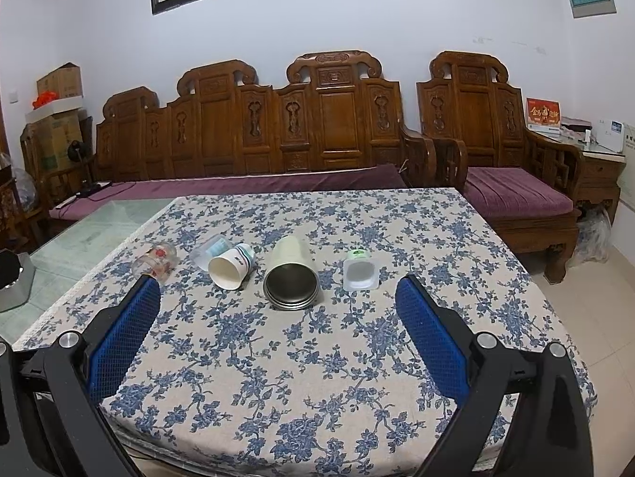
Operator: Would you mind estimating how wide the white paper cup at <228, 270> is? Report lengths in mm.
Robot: 64 millimeters
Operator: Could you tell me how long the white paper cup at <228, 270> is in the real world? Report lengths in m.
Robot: 0.093 meters
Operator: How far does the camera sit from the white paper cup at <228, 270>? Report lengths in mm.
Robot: 519 millimeters
